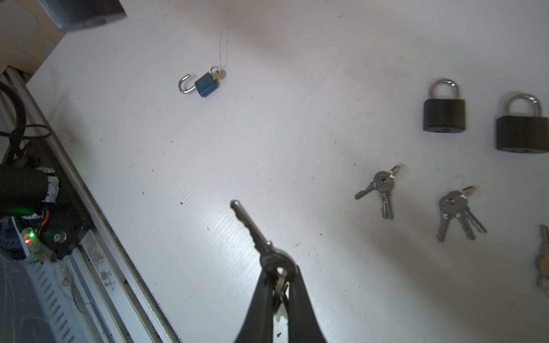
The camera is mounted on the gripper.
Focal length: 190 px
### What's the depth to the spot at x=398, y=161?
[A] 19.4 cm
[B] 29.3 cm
A

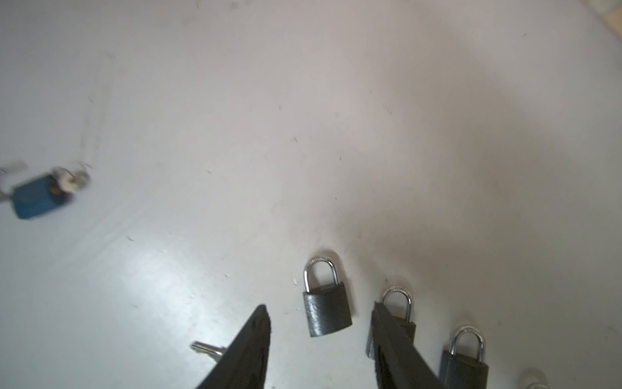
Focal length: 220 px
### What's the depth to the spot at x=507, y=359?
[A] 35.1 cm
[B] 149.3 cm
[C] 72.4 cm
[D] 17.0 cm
D

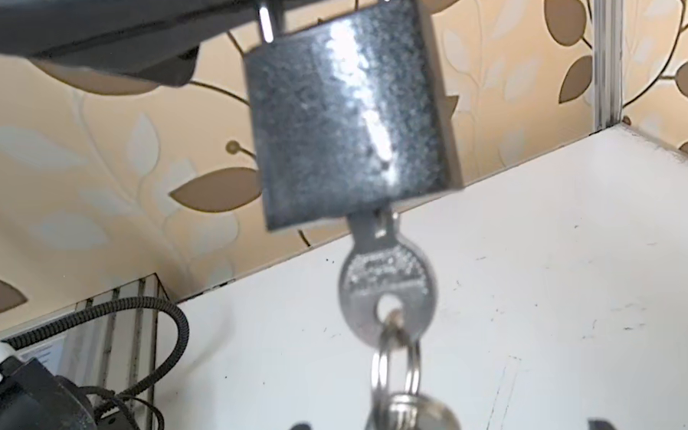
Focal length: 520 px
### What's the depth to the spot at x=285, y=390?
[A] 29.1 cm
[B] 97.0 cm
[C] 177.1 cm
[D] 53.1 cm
D

